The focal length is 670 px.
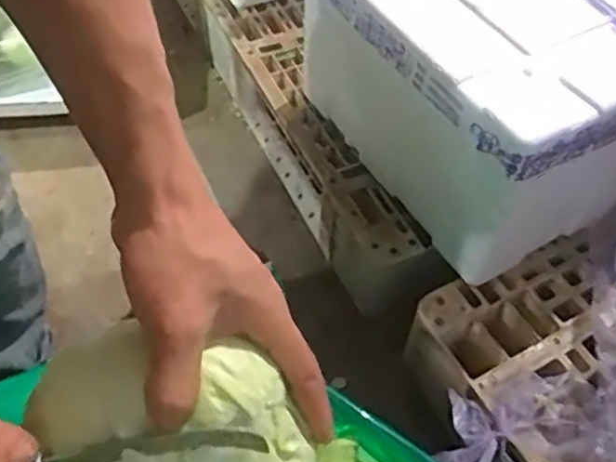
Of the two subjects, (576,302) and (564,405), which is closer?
(564,405)

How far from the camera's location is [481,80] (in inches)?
27.20

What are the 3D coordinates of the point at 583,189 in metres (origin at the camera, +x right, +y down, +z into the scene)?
(0.310, -0.050, 0.759)

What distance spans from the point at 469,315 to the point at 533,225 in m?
0.152

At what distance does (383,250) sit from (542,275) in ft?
0.660

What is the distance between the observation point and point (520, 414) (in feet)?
2.457

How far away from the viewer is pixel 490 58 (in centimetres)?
71.3

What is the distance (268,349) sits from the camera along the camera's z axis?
0.381 metres

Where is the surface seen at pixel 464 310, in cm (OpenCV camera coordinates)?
(19.1, 9.3, 84.0)

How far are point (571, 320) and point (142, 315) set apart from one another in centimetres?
62.5

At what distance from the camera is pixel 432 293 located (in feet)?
2.733

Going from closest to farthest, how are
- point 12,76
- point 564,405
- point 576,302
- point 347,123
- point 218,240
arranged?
point 218,240 < point 564,405 < point 576,302 < point 347,123 < point 12,76

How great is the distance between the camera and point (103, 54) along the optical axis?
0.328 meters

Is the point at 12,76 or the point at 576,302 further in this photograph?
the point at 12,76

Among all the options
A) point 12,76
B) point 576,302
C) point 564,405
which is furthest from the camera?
point 12,76

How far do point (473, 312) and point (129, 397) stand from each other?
0.558m

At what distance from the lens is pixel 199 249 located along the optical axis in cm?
34.5

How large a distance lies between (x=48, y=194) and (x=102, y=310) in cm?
21.2

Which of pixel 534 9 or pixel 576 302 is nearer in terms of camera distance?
pixel 534 9

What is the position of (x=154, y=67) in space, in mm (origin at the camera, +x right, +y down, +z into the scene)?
(-79, -85, 337)

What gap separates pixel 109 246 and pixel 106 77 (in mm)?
761

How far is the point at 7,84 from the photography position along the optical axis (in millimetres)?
1064

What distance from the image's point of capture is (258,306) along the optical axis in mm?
363
